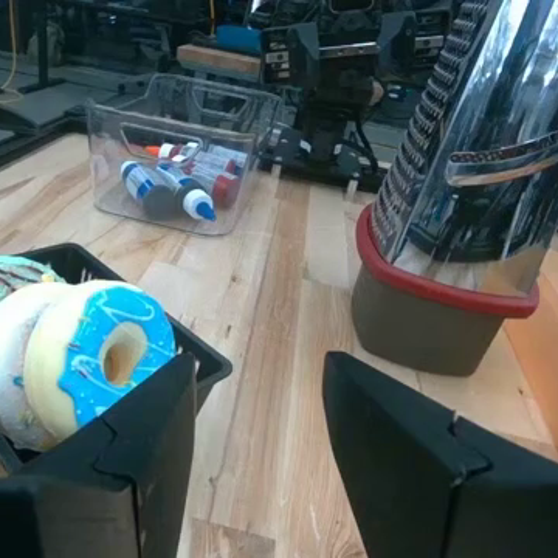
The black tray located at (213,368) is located 0.148m from the end effector's fingertips.
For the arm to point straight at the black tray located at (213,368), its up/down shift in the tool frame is 0.072m down.
